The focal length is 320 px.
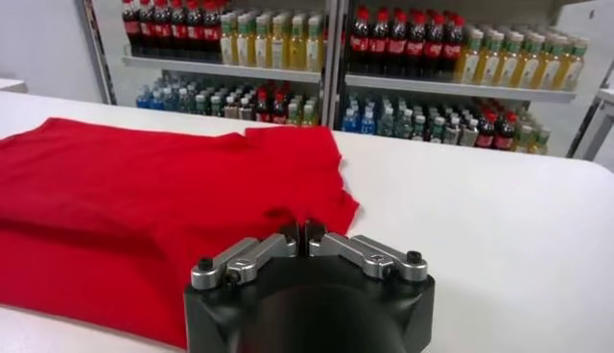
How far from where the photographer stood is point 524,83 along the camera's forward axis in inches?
47.89

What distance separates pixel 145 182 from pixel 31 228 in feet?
0.39

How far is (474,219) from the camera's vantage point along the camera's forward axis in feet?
1.24

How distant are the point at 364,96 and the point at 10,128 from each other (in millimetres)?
1304

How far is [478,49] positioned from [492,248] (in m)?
1.11

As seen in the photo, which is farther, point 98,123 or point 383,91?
point 383,91

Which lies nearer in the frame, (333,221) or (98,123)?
(333,221)

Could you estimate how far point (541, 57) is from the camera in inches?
46.04

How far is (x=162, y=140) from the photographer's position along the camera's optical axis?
1.629ft

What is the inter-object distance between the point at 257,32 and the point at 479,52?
864 millimetres

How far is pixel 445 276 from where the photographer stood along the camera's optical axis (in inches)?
11.83

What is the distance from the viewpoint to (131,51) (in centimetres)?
139.5

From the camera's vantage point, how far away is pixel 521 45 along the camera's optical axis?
3.868 ft

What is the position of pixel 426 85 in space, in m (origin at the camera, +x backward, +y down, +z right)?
(-1.241, -0.369, 0.453)

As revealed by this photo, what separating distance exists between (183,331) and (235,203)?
0.521 ft

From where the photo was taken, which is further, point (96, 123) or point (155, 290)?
point (96, 123)

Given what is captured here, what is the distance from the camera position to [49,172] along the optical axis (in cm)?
40.9

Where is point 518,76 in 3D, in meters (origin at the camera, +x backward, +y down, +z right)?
(-1.208, -0.398, 0.796)

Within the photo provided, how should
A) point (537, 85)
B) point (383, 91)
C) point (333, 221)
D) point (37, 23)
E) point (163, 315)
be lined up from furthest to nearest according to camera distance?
1. point (37, 23)
2. point (383, 91)
3. point (537, 85)
4. point (333, 221)
5. point (163, 315)

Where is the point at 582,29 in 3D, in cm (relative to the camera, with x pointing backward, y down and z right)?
(-121.0, -57.7, 104.1)

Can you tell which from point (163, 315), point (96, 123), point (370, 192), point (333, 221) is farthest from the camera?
point (96, 123)

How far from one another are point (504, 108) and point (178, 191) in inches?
56.88

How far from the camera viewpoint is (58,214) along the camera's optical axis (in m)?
0.34
